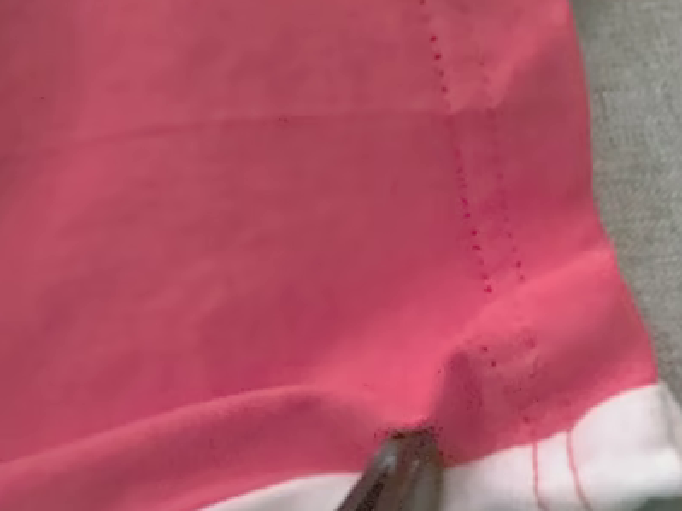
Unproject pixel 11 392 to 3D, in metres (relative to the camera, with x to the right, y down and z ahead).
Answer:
(-0.041, 0.018, 0.123)

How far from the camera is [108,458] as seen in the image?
11.4 centimetres

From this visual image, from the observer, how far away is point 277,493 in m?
0.108

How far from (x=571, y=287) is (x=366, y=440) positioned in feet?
0.108

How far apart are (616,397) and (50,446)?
0.072 m

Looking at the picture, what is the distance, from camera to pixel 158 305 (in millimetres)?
122

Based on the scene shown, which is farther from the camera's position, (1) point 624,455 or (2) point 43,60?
(2) point 43,60

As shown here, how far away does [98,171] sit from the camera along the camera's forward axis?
12.9 cm

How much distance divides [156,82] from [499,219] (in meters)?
0.049

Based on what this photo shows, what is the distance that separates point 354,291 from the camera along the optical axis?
12.0 centimetres

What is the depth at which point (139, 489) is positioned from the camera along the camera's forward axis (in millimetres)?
113

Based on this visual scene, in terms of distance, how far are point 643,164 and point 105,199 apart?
7.7cm

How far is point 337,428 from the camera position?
0.111 meters

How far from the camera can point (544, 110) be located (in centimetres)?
12.0

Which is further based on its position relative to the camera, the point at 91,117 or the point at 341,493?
the point at 91,117

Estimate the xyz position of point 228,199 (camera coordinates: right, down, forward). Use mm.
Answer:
(-14, -7, 124)

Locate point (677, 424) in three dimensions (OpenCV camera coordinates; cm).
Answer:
(4.1, 2.1, 9.8)

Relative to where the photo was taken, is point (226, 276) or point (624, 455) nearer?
point (624, 455)

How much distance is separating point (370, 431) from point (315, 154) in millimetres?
39

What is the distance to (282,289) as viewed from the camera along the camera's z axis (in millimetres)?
120

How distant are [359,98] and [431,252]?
0.90 inches
